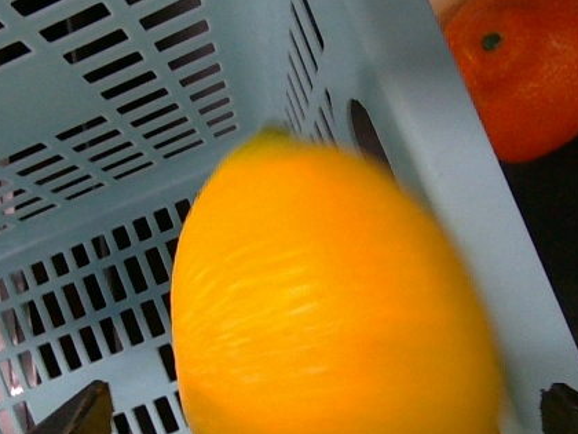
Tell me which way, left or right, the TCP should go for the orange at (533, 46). right
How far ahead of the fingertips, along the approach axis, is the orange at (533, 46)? 22.5 cm
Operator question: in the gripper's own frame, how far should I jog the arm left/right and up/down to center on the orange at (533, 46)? 12.1 cm right / 3.5 cm up
